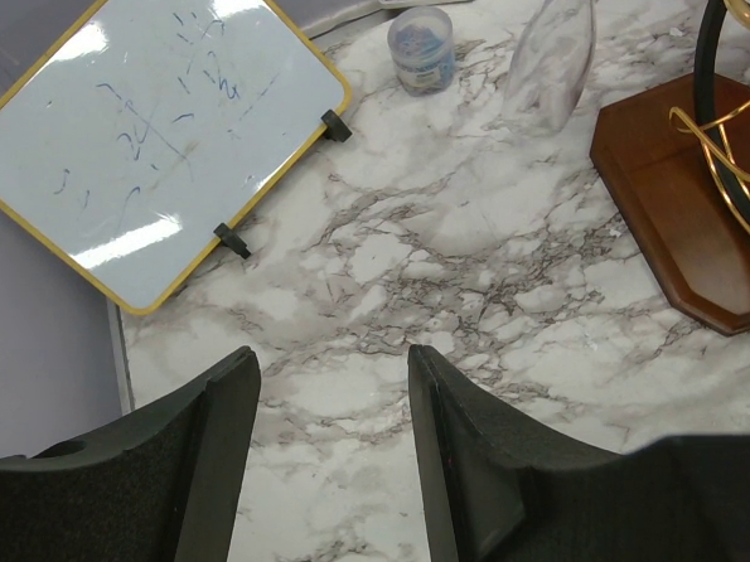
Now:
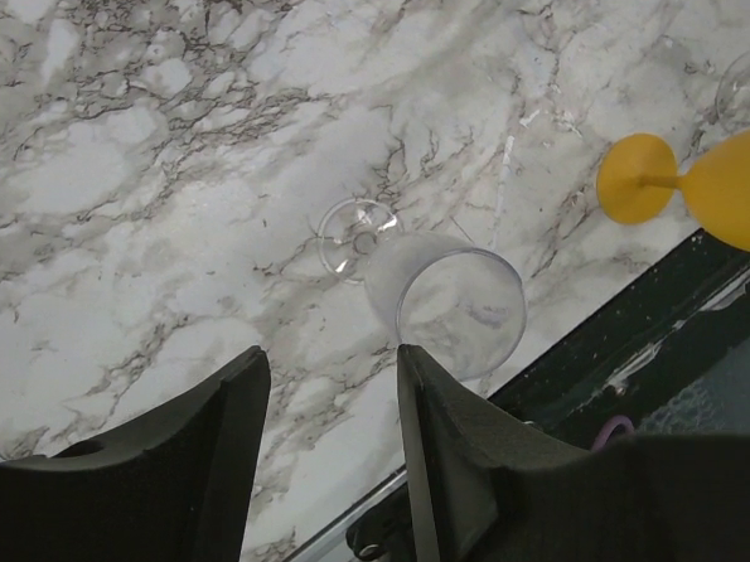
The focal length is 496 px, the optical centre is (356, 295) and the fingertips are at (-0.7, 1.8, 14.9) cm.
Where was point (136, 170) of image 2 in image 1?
[382, 402]
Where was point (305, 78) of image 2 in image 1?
[549, 379]
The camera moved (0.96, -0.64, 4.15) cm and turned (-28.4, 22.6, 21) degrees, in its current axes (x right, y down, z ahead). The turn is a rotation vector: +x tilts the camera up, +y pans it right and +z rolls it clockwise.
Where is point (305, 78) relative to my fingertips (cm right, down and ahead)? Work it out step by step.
In image 1: (549, 379)
Lens distortion: small, but there's too little parallax to triangulate reliably
Depth by eye ≈ 35.2 cm
Right of the camera = (x - centre x) · depth / focal length = (305 - 356) · 35.2 / 496 = -3.6 cm
Down from the camera = (y - centre y) · depth / focal length = (78 - 295) · 35.2 / 496 = -15.4 cm
Offset = (right, down, depth) - fingertips = (-3.6, -15.4, 35.2) - (-0.7, 1.8, 14.9) = (-2.9, -17.2, 20.3) cm
Between the fingers? no
